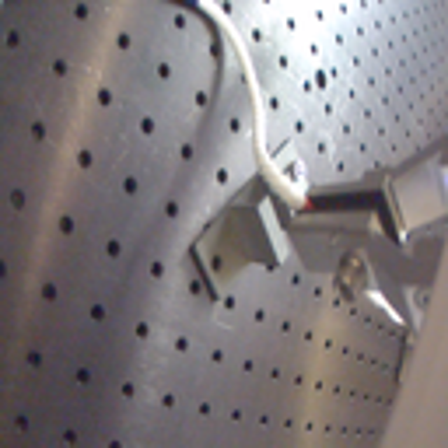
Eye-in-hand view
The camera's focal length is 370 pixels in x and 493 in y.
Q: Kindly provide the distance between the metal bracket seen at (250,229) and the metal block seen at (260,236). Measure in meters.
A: 0.008 meters
